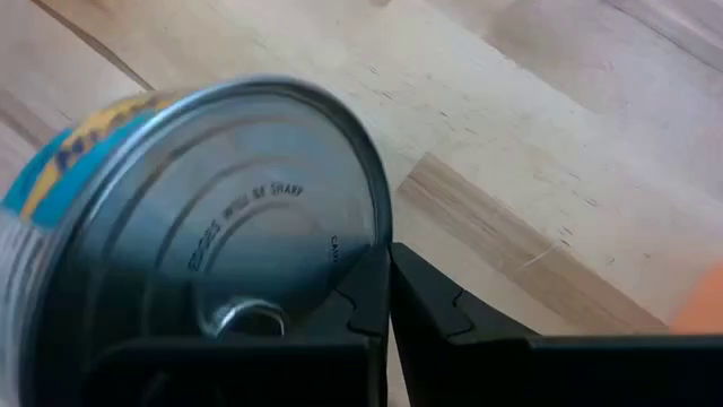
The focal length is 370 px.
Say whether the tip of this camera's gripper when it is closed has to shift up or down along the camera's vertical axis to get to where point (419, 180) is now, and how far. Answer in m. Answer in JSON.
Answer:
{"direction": "up", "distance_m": 0.025}

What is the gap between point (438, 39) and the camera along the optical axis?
0.132 m

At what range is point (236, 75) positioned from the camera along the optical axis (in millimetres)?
136

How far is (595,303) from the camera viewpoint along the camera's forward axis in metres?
0.121

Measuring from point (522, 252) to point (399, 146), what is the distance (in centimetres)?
5.6

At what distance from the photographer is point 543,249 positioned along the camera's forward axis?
124 mm

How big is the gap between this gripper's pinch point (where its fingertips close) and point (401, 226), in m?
0.021

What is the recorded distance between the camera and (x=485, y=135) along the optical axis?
0.128 metres

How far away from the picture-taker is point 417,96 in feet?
0.429

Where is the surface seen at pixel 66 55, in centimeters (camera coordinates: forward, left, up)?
(14.2, 11.4, 5.6)

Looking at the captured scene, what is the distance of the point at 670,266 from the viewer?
0.396 feet

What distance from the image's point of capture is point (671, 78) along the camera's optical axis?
125 mm

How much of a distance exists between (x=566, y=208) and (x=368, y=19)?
0.097 metres

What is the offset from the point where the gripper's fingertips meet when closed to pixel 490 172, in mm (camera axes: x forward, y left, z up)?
(18, -35, 28)

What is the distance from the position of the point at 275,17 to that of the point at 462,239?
106 millimetres

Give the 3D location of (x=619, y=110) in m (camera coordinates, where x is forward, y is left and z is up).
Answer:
(0.125, -0.090, 0.031)

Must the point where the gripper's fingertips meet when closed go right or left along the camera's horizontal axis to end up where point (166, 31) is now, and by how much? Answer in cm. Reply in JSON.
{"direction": "left", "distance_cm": 8.4}

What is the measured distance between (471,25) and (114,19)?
0.136 metres

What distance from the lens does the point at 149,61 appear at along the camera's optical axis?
139mm

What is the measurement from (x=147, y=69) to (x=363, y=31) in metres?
0.083

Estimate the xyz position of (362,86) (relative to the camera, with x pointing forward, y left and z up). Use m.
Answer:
(0.132, -0.001, 0.041)

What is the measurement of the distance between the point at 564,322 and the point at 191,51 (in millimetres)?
165
